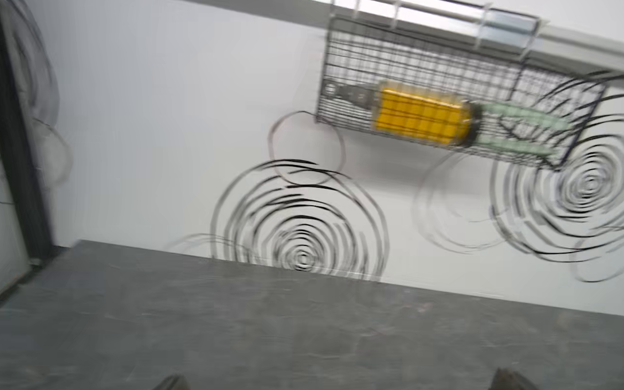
Now determine: the point at (409, 254) or the point at (127, 339), which is farther from the camera? Tell me briefly.
I think the point at (409, 254).
Need to know if the point at (333, 293) is further from the camera than the point at (299, 333). True or false?
true
What is the depth value of the point at (361, 6)? Tell me briefly.
I'd say 15.6in.
Which object has the greater depth, the point at (499, 363) or the point at (144, 99)? Tell me briefly.
The point at (144, 99) is deeper.
